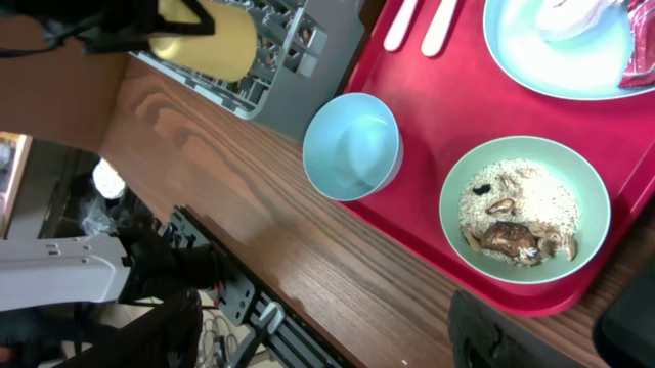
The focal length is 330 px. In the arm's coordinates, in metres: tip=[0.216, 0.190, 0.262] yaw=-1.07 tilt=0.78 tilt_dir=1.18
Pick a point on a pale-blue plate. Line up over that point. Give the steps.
Pale-blue plate: at (569, 70)
Spot straight below the gripper: (463, 257)
Error right in the picture ~ 0.091 m
Error up in the picture ~ 0.164 m
Picture right, in the arm's axes = (cos(yaw), sin(yaw)) = (cos(-1.07), sin(-1.07)) = (0.480, -0.877)
Picture up, in the arm's axes = (-sin(yaw), cos(yaw)) = (0.877, 0.480)
Move = error right * picture right + error up * picture up = 0.091 * (0.480, -0.877) + 0.164 * (0.877, 0.480) = (0.188, -0.001) m
Target = tip + move = (0.216, 0.190) + (0.188, -0.001) = (0.404, 0.189) m
Distance to move = sqrt(0.188**2 + (-0.001)**2) = 0.188 m
Lined up already (within 0.02 m)? 0.188 >= 0.02, so no
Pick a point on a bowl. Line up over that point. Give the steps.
Bowl: at (535, 148)
Spot straight below the gripper: (463, 257)
Error right in the picture ~ 0.060 m
Error up in the picture ~ 0.090 m
Picture right, in the arm's axes = (cos(yaw), sin(yaw)) = (cos(-1.07), sin(-1.07)) = (0.480, -0.877)
Picture up, in the arm's axes = (-sin(yaw), cos(yaw)) = (0.877, 0.480)
Move = error right * picture right + error up * picture up = 0.060 * (0.480, -0.877) + 0.090 * (0.877, 0.480) = (0.108, -0.009) m
Target = tip + move = (0.216, 0.190) + (0.108, -0.009) = (0.324, 0.181) m
Distance to move = sqrt(0.108**2 + (-0.009)**2) = 0.108 m
Lined up already (within 0.02 m)? 0.108 >= 0.02, so no
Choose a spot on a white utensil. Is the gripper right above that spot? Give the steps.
White utensil: at (394, 37)
Spot straight below the gripper: (463, 257)
Error right in the picture ~ -0.069 m
Error up in the picture ~ 0.247 m
Picture right, in the arm's axes = (cos(yaw), sin(yaw)) = (cos(-1.07), sin(-1.07)) = (0.480, -0.877)
Picture up, in the arm's axes = (-sin(yaw), cos(yaw)) = (0.877, 0.480)
Move = error right * picture right + error up * picture up = -0.069 * (0.480, -0.877) + 0.247 * (0.877, 0.480) = (0.183, 0.179) m
Target = tip + move = (0.216, 0.190) + (0.183, 0.179) = (0.399, 0.369) m
Distance to move = sqrt(0.183**2 + 0.179**2) = 0.256 m
Lined up (within 0.02 m)? 0.256 >= 0.02, so no
